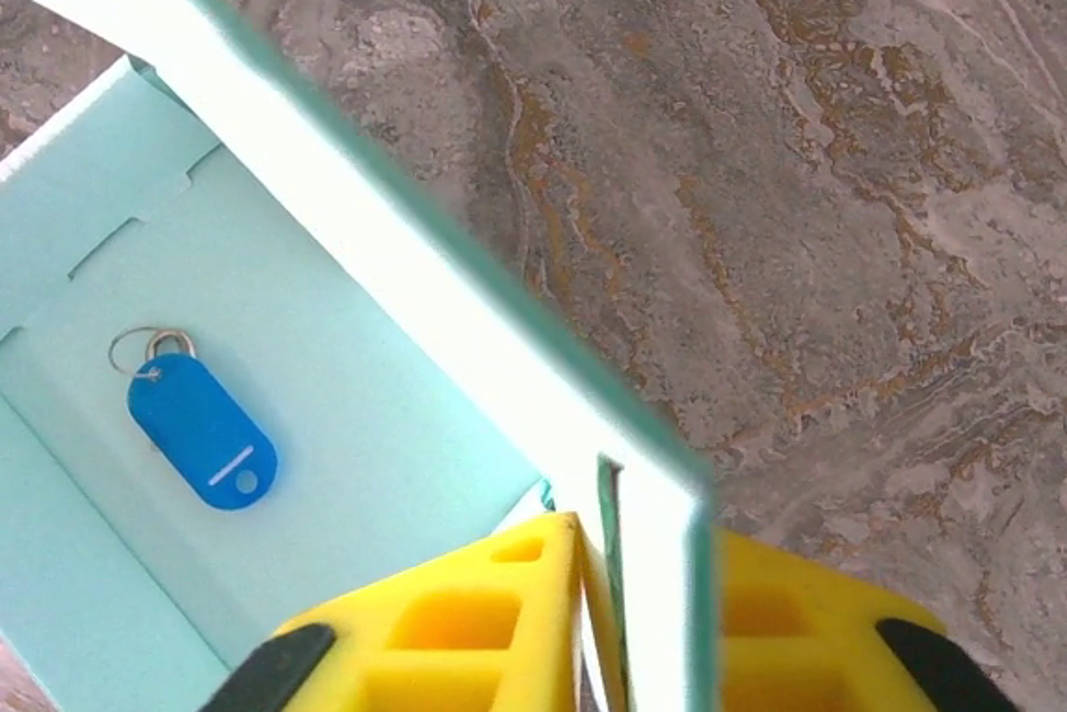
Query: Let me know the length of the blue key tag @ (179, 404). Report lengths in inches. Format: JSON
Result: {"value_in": 2.0}
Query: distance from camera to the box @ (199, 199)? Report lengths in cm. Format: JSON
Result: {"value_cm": 21.7}
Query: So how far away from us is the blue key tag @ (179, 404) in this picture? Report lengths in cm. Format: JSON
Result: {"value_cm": 19.7}
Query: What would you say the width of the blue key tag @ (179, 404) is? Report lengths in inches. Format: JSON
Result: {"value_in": 0.9}
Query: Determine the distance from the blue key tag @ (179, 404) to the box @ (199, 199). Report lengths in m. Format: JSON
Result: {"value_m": 0.061}
